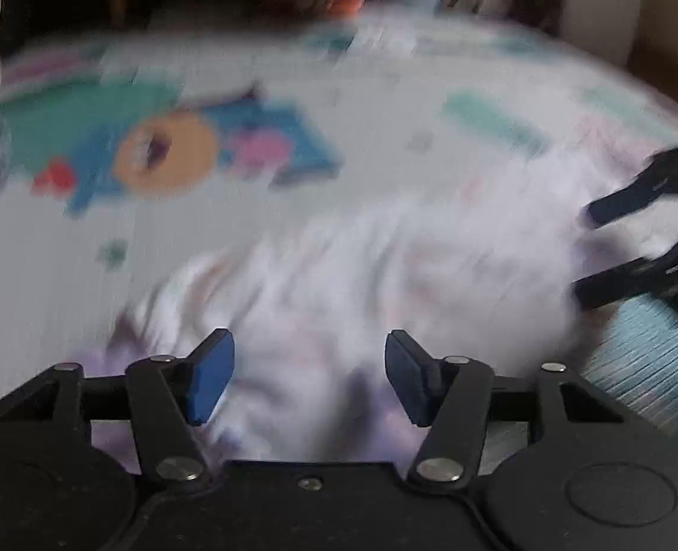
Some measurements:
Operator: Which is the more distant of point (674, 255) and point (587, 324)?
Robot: That's point (587, 324).
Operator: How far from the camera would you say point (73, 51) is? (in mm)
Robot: Somewhere near 696 mm.
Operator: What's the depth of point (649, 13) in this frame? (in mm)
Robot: 1169 mm from the camera.
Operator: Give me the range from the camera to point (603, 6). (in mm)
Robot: Looks like 1052 mm.
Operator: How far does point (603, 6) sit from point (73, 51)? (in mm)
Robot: The distance is about 1530 mm.
